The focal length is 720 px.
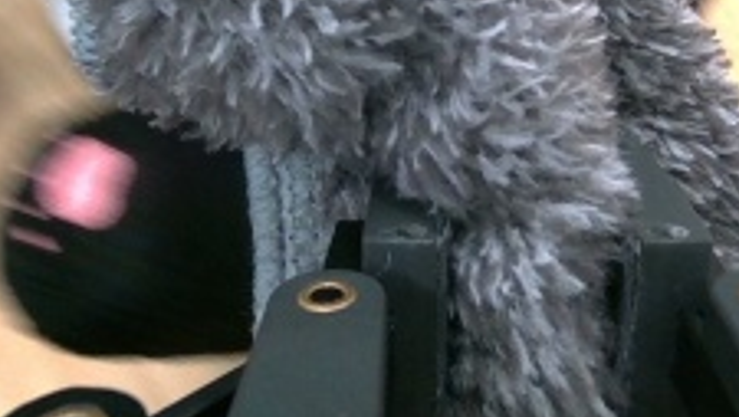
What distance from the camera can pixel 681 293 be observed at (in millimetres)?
74

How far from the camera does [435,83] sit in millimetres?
81

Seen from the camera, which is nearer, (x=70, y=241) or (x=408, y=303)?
(x=408, y=303)

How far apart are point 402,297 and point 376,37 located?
0.095 feet

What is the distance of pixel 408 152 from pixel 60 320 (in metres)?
0.074

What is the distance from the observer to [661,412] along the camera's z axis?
0.077 metres

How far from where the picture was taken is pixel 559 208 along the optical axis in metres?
0.077

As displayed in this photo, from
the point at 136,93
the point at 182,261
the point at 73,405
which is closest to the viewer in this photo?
the point at 73,405

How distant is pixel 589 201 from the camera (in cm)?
7.8

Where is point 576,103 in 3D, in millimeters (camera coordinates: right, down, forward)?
(24, -12, 79)

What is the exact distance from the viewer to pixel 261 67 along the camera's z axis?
84 millimetres

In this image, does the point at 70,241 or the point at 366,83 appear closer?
the point at 366,83

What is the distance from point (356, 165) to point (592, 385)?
3.8cm

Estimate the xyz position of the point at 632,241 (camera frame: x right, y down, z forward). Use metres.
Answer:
(0.028, 0.004, 0.075)

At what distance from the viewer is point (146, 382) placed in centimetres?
22.5

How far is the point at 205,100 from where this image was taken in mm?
88

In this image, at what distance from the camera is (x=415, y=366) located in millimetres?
78

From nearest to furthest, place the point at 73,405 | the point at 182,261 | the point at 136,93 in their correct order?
the point at 73,405 < the point at 136,93 < the point at 182,261

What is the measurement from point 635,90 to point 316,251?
5.1 cm

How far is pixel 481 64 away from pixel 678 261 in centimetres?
3.0

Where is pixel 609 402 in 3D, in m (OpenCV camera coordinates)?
(0.026, 0.021, 0.077)
